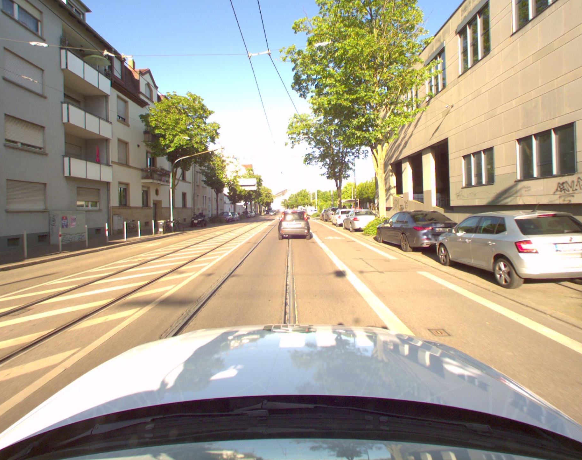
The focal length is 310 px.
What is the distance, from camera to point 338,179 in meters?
31.6

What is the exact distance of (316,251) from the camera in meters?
11.1

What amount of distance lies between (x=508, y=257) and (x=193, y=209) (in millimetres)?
36216

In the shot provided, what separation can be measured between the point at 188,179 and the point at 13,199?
78.2ft

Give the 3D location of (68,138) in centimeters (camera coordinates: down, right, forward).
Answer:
(-551, -1364, 1819)

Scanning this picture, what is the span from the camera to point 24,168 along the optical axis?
44.8 feet

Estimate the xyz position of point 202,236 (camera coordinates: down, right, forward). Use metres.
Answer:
(0.37, -5.41, 18.78)

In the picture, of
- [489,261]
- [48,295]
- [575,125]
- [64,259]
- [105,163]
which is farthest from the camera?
[105,163]

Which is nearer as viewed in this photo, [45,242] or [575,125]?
[575,125]

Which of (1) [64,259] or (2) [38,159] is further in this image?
(2) [38,159]

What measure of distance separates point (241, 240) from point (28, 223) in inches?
386

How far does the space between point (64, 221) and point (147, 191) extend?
11113mm

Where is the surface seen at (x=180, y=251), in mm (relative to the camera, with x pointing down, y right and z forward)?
(800, -4342, 12041)

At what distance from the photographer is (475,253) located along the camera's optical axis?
284 inches

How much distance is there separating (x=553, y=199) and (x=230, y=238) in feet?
46.3

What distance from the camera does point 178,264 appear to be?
907 cm

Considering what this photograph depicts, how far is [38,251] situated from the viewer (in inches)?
514

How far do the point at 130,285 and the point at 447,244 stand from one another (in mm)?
7837

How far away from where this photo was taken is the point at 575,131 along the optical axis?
32.4 feet

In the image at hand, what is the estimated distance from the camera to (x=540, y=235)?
5734 mm

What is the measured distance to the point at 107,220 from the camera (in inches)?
790

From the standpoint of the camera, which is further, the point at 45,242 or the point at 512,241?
the point at 45,242

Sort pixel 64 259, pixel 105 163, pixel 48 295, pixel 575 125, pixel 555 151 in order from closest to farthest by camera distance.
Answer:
pixel 48 295, pixel 575 125, pixel 555 151, pixel 64 259, pixel 105 163
